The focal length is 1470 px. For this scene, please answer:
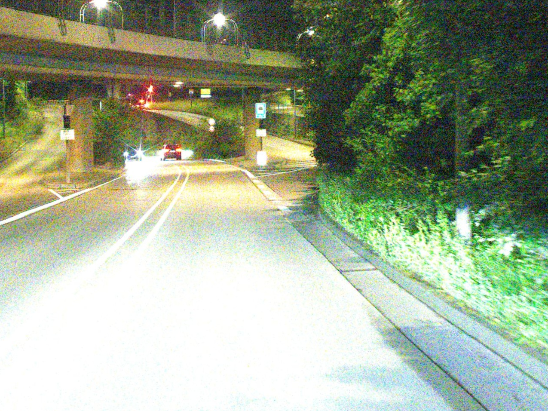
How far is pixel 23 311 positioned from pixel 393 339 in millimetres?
4207

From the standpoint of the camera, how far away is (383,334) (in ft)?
43.4

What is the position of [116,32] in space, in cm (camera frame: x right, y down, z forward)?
(-712, -775, 6615)

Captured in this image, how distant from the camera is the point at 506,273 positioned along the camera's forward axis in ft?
48.3

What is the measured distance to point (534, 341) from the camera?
1120 centimetres

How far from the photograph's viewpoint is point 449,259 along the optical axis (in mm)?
14712

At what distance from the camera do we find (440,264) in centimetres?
1665

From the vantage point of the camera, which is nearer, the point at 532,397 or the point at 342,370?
the point at 532,397

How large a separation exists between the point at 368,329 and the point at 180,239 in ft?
45.7

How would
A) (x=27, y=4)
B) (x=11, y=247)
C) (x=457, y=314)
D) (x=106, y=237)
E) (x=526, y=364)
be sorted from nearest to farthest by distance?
(x=526, y=364) → (x=457, y=314) → (x=11, y=247) → (x=106, y=237) → (x=27, y=4)

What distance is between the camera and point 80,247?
24882 mm

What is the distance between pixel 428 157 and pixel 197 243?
546cm

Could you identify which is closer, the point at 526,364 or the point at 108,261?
the point at 526,364

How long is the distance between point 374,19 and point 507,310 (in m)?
15.7

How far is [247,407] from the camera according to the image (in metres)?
9.28

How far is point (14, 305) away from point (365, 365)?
5.42 m

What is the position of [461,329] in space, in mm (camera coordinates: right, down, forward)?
(1705, 1126, 13472)

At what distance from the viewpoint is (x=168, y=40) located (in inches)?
2904

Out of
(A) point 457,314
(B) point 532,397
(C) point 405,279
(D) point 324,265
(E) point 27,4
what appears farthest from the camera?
(E) point 27,4

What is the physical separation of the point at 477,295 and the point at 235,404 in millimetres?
4951

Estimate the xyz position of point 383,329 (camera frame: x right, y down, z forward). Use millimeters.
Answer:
(1013, 1138, 13687)

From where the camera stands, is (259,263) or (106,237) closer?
(259,263)

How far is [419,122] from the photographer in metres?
21.8
